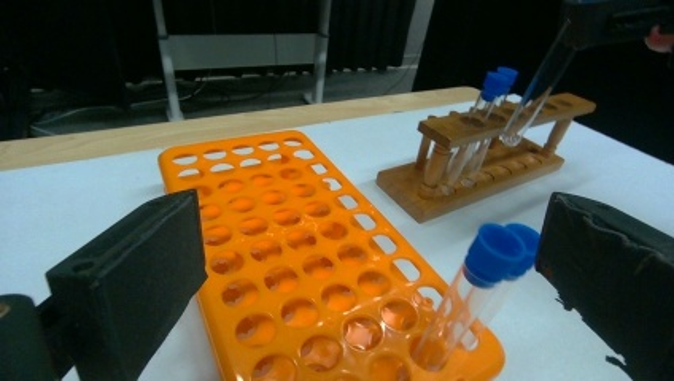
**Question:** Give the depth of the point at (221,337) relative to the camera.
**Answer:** ~15.4 cm

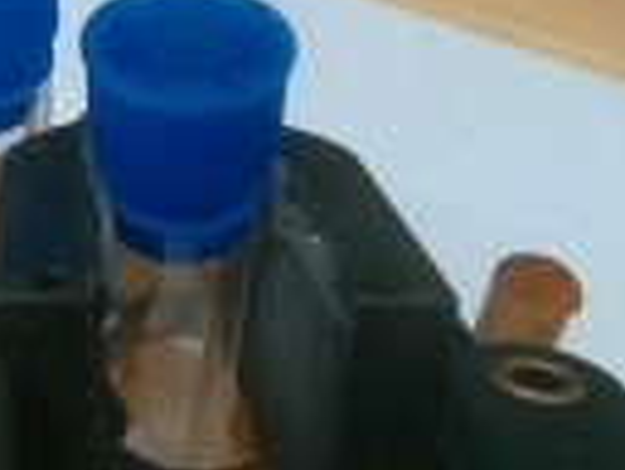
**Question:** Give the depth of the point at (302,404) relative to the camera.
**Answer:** ~8.0 cm

